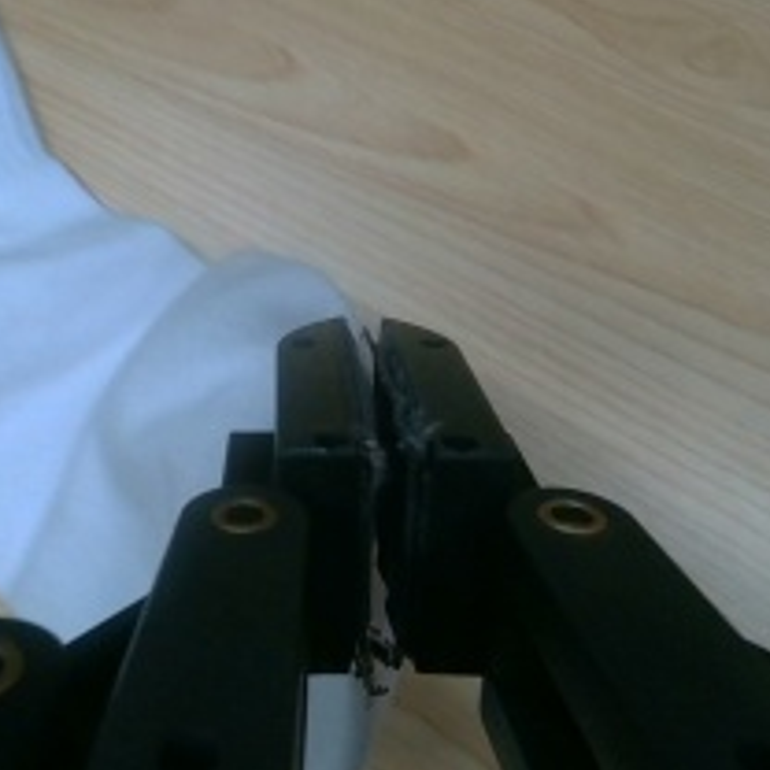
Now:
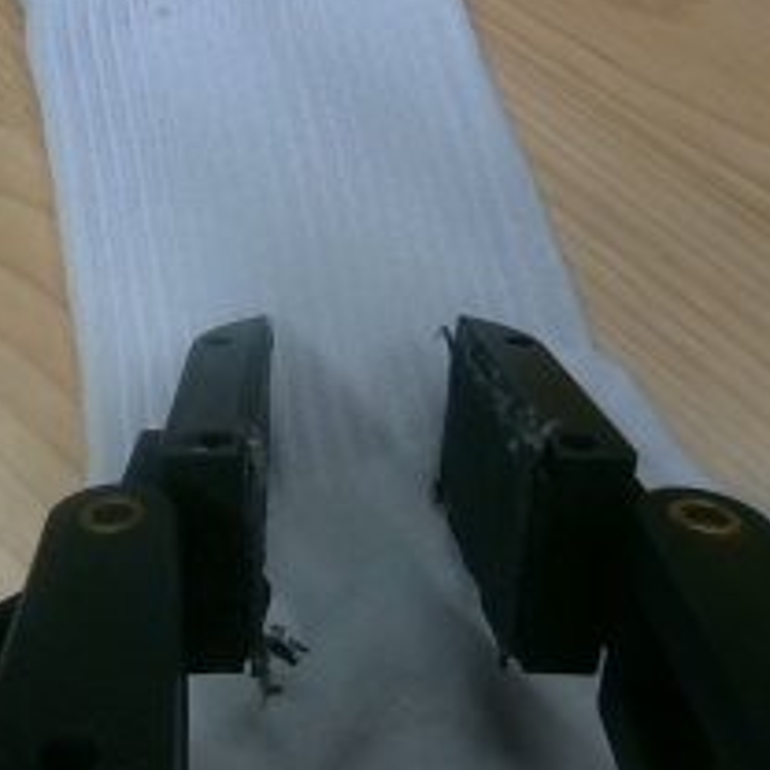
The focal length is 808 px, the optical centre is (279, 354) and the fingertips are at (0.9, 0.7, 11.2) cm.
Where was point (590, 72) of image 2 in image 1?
[109, 49]
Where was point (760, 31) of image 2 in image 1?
[210, 9]
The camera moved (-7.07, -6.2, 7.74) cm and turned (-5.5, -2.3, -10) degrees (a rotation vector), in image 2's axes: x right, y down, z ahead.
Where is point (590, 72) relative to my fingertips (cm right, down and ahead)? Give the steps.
Same point in image 1: (109, 49)
Lens distortion: small
With the camera's turn undone = (109, 49) rotated by (5.5, 2.3, 10) degrees = (200, -64)
Disparity in x = 200 - 590 = -390 px
Pixels from centre = 200 - 279 = -79 px
Depth = (focal length * move right - pixels from centre * move ahead) / disparity = (808 * (-7.07) - (-79) * 7.74) / (-390) = (-5712.56 - (-611.46)) / (-390) = -5101.1 / (-390) = 13.1 cm
Right of the camera = (x - centre x) * depth / focal length = (590 - 279) * 13.1 / 808 = 5.0 cm
Down from the camera = (y - centre y) * depth / focal length = (72 - 354) * 13.1 / 808 = -4.6 cm
Offset = (right, down, depth) - fingertips = (5.0, -4.6, 13.1) - (0.9, 0.7, 11.2) = (4.1, -5.3, 1.9) cm
Would the fingertips close on that exact spot? no
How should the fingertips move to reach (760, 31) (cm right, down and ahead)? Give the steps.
Same point in image 1: (210, 9)
Lens distortion: small
With the camera's turn undone = (210, 9) rotated by (5.5, 2.3, 10) degrees = (311, -90)
Disparity in x = 311 - 760 = -449 px
Pixels from centre = 311 - 279 = 32 px
Depth = (focal length * move right - pixels from centre * move ahead) / disparity = (808 * (-7.07) - 32 * 7.74) / (-449) = (-5712.56 - 247.68) / (-449) = -5960.24 / (-449) = 13.3 cm
Right of the camera = (x - centre x) * depth / focal length = (760 - 279) * 13.3 / 808 = 7.9 cm
Down from the camera = (y - centre y) * depth / focal length = (31 - 354) * 13.3 / 808 = -5.3 cm
Offset = (right, down, depth) - fingertips = (7.9, -5.3, 13.3) - (0.9, 0.7, 11.2) = (7.0, -6.0, 2.1) cm
Would the fingertips close on that exact spot? no
